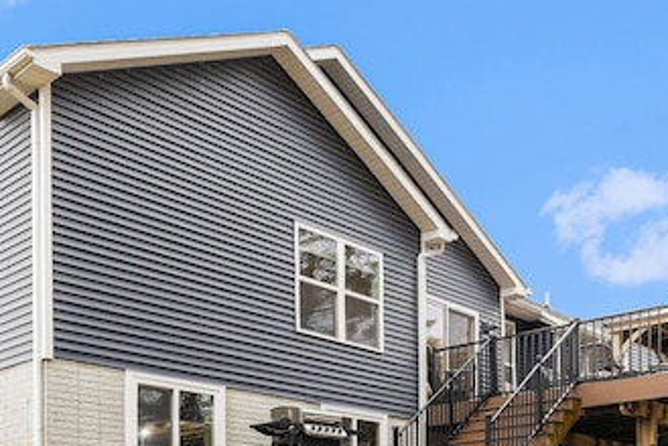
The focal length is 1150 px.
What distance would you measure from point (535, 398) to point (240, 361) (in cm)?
462

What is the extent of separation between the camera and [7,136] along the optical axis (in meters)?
12.9

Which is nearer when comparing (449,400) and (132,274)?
(132,274)

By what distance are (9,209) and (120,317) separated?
5.75ft

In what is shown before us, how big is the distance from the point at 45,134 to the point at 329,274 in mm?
5317

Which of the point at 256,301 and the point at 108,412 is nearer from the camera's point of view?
the point at 108,412

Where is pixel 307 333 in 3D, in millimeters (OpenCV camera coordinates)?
(-360, 1498, 15532)

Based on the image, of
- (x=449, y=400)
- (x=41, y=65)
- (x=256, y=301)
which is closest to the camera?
(x=41, y=65)

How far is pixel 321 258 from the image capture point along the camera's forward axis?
16.2 metres

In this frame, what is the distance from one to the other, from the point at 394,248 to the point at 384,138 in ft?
6.67

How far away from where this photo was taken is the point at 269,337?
14905mm

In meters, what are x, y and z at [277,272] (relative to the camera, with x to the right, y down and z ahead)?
(-0.76, 0.66, 15.25)

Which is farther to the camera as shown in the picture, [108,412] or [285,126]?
[285,126]

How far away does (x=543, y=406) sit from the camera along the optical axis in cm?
1636

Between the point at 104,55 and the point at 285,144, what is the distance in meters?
3.72

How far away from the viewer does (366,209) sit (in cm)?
1719

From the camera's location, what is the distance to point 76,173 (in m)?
12.6

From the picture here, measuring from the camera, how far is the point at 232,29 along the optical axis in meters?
15.1

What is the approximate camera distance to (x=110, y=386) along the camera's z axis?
12498 millimetres

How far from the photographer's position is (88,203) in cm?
1267

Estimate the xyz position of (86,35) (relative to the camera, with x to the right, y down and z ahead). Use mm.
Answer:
(-2827, -2147, 12973)

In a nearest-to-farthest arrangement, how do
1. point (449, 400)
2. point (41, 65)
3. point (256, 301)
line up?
point (41, 65), point (256, 301), point (449, 400)

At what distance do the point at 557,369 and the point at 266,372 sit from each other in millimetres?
4551
